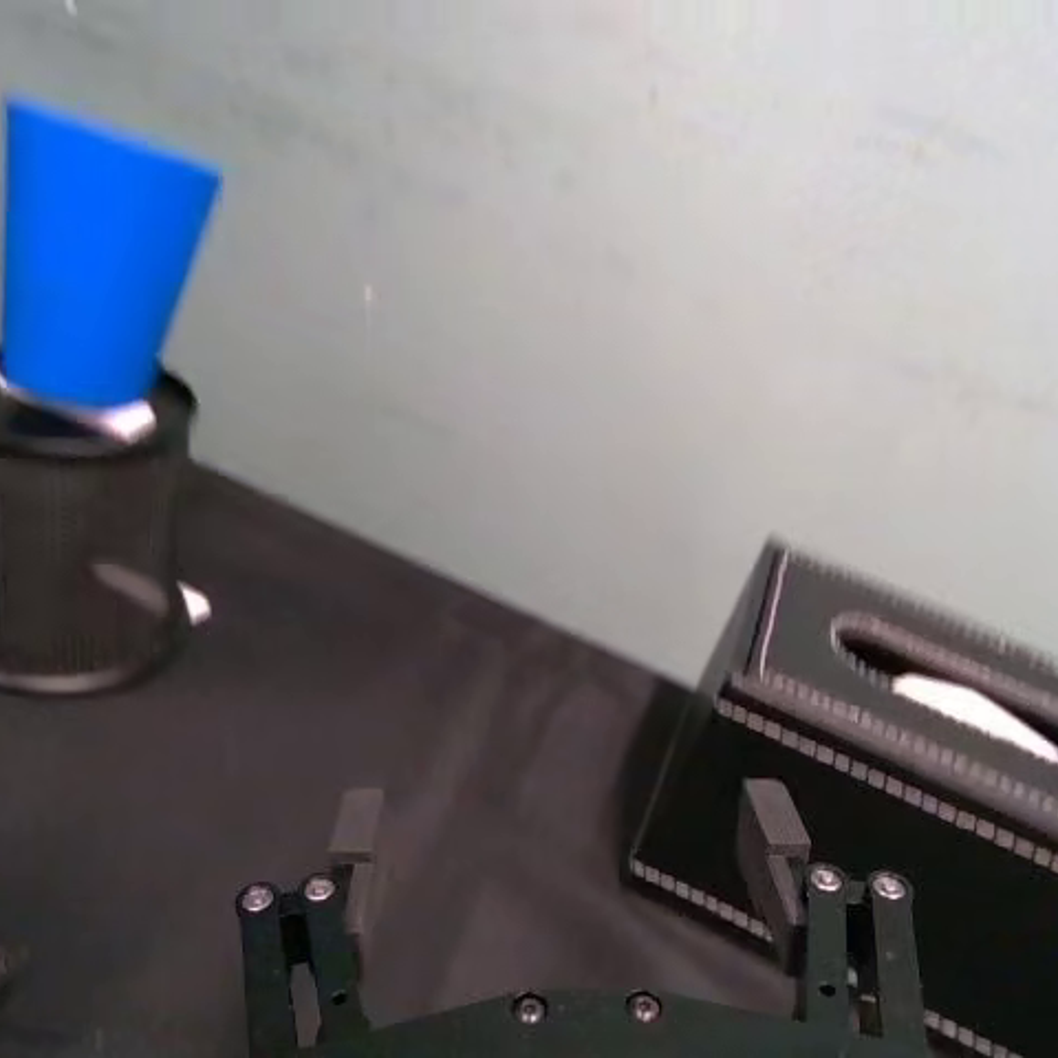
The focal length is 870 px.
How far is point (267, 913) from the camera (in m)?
0.137
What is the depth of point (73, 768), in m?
0.279
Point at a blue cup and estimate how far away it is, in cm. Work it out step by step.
Pixel: (106, 210)
Opposite edges: (31, 394), (116, 132)
Size in pixels = √((116 - 31)² + (394 - 132)²) = 275 px
Physical size ≈ 8.4 cm
Depth = focal length · physical size / size in pixels = 870 · 8.4 / 275 = 26.6 cm
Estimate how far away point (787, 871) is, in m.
0.144
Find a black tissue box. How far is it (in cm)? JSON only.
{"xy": [1056, 876], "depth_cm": 25.1}
